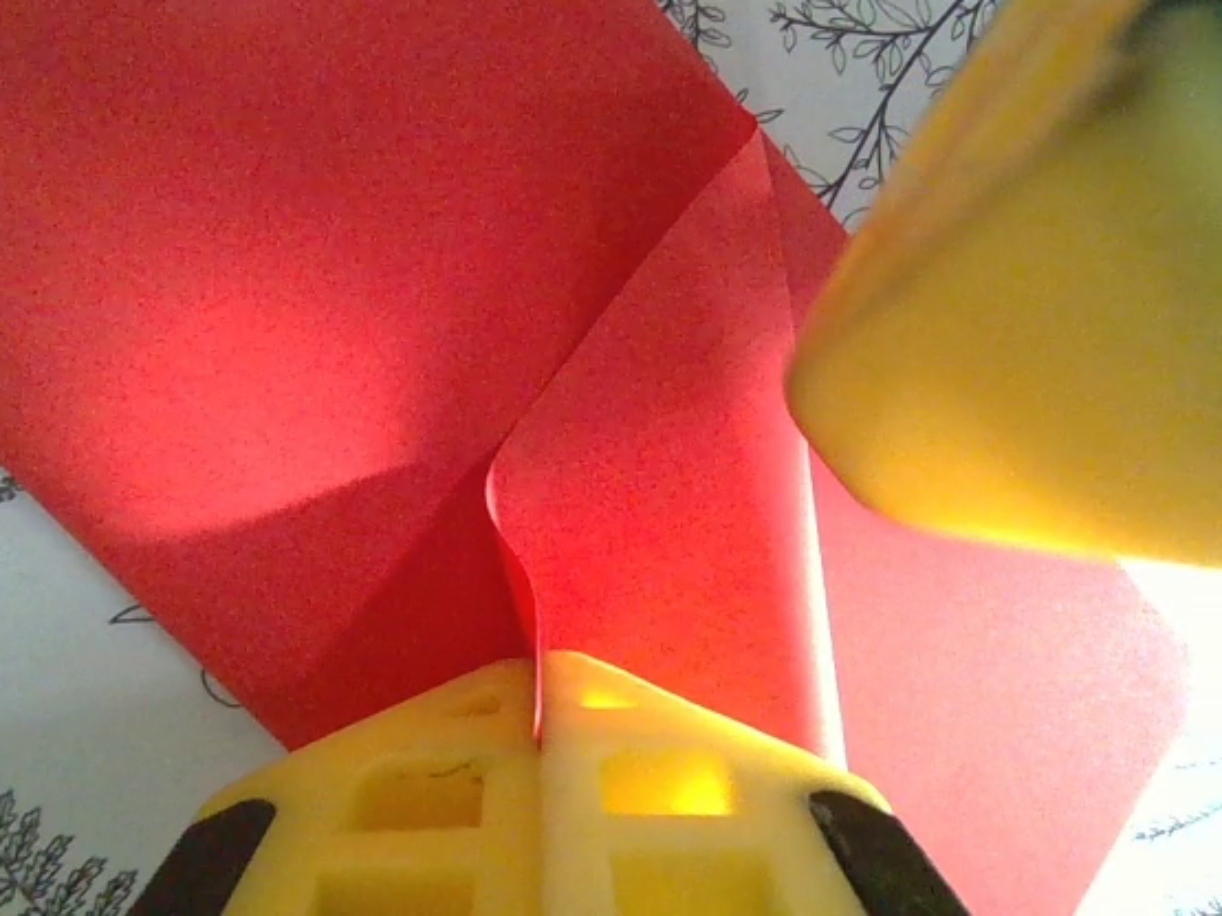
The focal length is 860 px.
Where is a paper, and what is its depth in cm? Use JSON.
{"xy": [260, 243], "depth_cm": 9.6}
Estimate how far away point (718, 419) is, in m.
0.105
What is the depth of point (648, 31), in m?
0.116
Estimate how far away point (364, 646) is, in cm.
9.2
